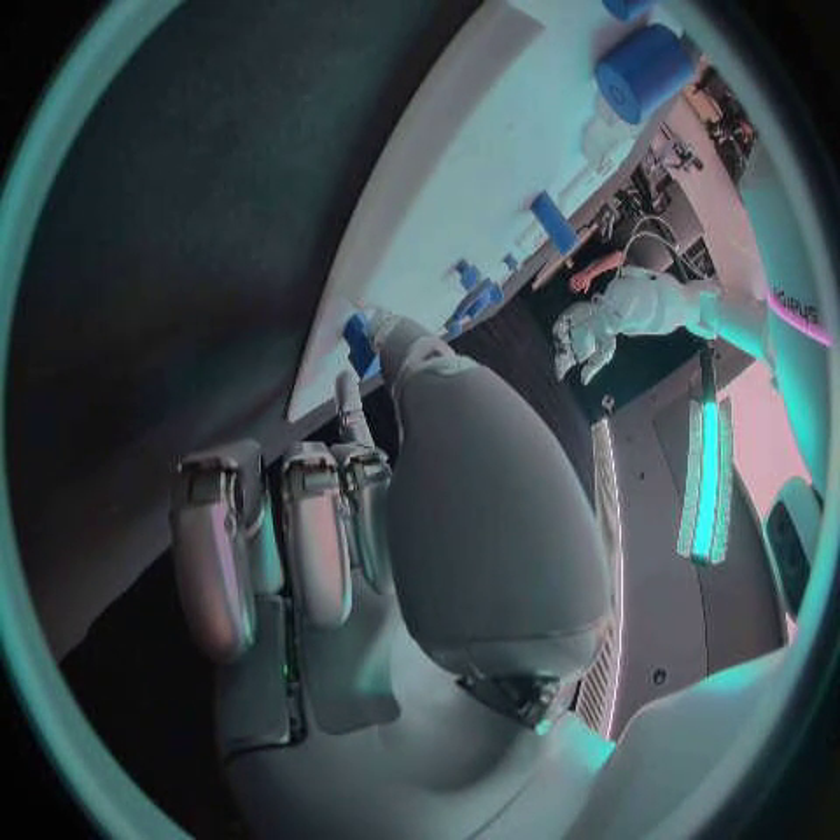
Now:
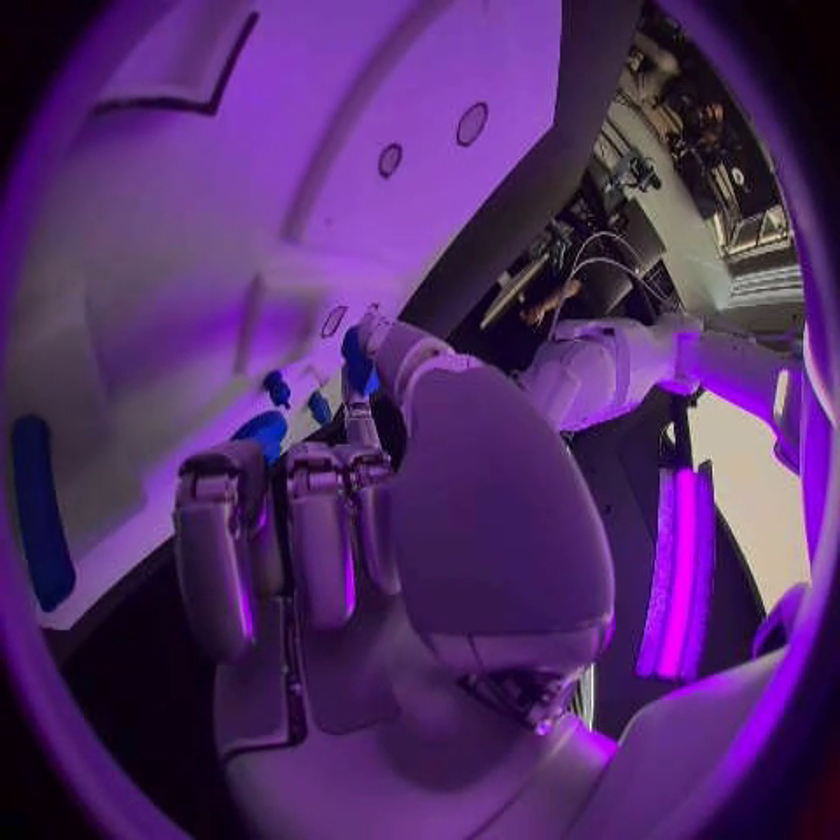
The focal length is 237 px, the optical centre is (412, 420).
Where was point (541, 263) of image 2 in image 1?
[590, 232]
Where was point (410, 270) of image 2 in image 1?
hidden
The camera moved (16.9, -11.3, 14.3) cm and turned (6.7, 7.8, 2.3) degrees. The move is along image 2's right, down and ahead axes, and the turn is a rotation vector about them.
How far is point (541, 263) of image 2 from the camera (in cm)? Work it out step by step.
Match in image 1: (590, 232)
Lens distortion: too large to triangulate
Depth ≈ 119.7 cm
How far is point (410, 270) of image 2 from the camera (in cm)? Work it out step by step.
Match in image 1: hidden, so can't triangulate
Depth ≈ 16.8 cm
